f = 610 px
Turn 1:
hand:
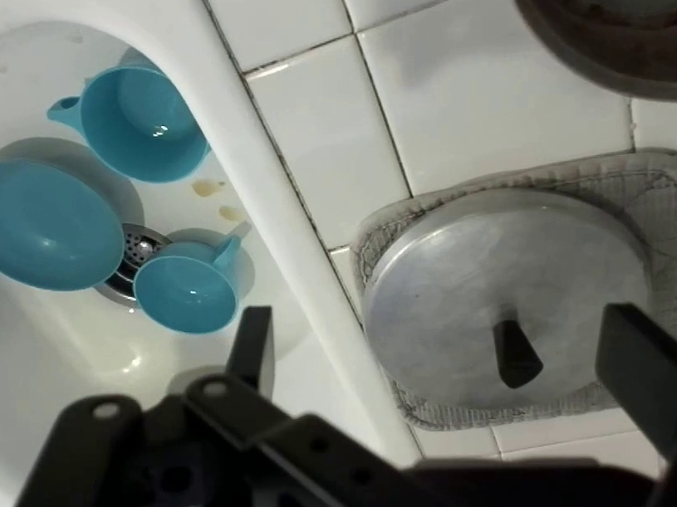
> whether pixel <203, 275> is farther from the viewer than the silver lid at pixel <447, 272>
yes
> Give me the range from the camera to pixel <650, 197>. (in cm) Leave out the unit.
30.8
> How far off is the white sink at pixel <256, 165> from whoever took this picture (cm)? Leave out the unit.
31.2
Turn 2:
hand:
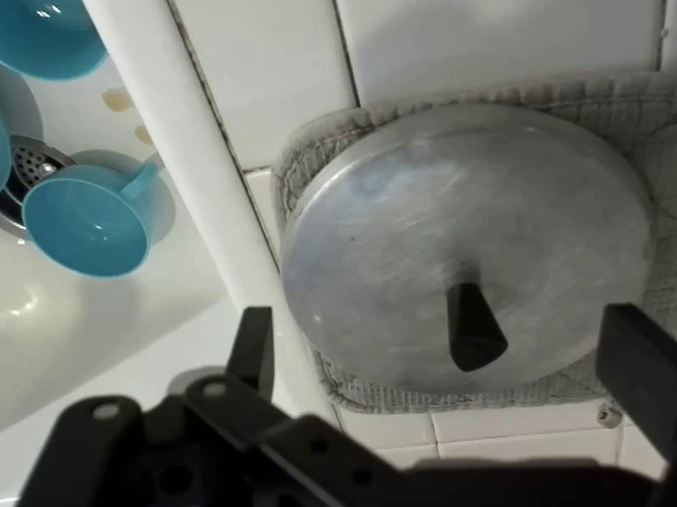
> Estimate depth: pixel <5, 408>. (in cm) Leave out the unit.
53.2
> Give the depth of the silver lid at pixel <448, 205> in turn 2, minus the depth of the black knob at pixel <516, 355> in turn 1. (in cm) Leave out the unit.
-8.0
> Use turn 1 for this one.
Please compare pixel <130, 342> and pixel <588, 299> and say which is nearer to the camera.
pixel <588, 299>
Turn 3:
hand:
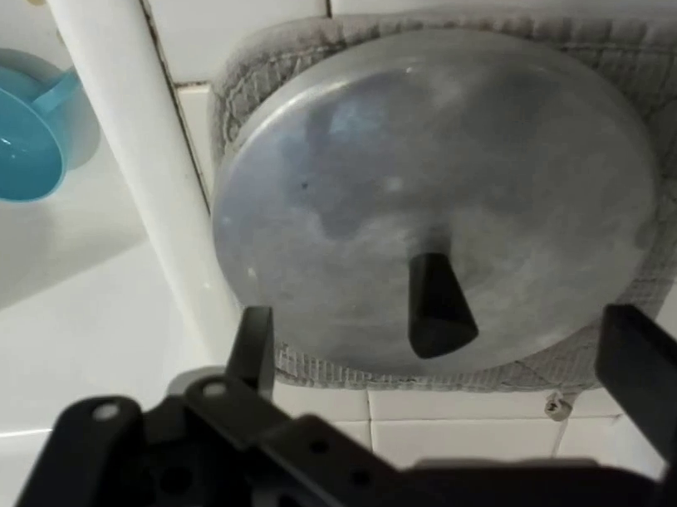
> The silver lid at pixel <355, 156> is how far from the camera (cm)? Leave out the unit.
18.4
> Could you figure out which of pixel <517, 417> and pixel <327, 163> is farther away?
pixel <517, 417>
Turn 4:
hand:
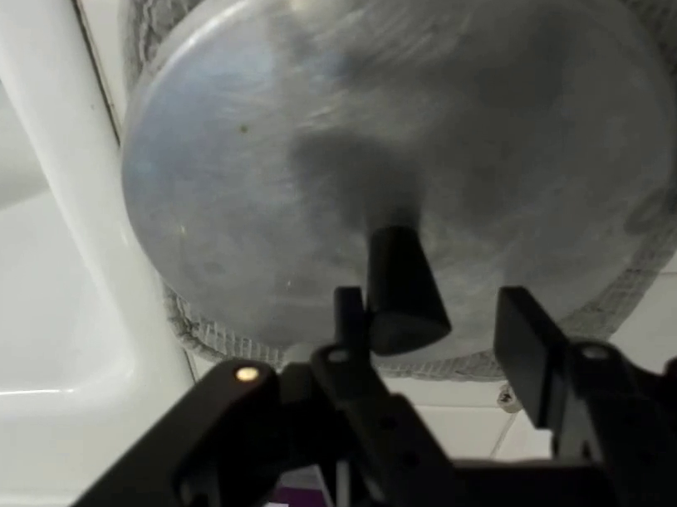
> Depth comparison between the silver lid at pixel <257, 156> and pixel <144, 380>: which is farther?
pixel <144, 380>
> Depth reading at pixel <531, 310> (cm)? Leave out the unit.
15.1
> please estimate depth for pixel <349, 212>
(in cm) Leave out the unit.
16.5
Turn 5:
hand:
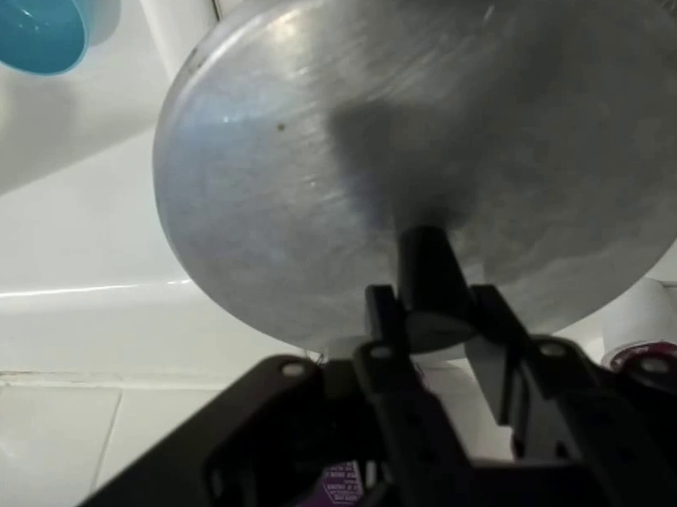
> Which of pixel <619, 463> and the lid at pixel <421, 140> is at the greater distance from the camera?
lid at pixel <421, 140>
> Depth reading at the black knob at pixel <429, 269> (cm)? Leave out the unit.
15.8
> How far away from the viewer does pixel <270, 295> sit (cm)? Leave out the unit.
19.9
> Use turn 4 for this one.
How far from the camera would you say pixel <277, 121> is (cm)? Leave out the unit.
14.4
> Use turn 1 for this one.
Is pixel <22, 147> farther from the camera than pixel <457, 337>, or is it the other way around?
pixel <22, 147>
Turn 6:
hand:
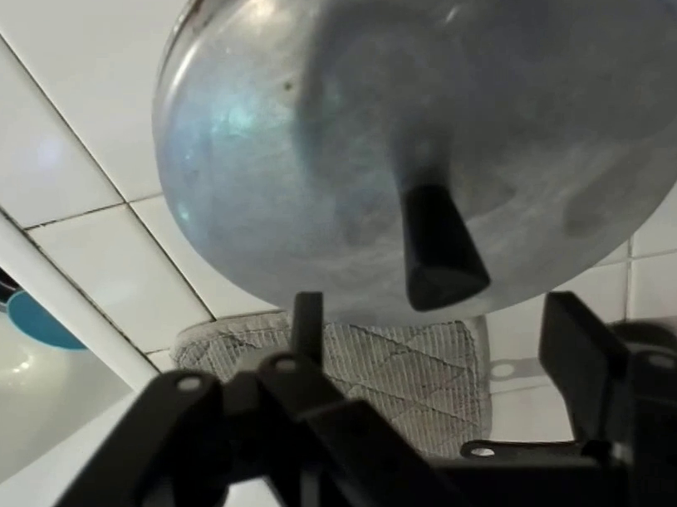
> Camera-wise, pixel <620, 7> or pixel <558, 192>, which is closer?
pixel <620, 7>
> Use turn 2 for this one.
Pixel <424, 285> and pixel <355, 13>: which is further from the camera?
pixel <424, 285>
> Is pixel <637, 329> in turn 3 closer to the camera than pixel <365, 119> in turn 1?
yes
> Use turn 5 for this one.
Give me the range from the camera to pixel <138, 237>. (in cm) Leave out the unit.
44.2
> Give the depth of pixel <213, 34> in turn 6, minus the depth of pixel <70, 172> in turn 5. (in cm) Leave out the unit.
-34.4
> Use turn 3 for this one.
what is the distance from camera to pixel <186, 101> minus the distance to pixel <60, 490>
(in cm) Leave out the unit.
11.9
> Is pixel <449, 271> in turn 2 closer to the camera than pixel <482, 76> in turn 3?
no
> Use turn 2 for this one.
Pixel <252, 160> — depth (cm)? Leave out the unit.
25.6
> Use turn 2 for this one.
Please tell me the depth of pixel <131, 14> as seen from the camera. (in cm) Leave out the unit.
21.6
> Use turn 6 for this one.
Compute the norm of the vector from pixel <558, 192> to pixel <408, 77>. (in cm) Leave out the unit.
6.2
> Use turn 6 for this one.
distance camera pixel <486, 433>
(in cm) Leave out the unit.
43.3
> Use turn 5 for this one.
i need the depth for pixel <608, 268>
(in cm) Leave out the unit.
18.6
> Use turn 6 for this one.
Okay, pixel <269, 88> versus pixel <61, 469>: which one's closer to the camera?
pixel <269, 88>
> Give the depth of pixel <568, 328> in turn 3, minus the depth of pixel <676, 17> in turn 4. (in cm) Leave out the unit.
9.0
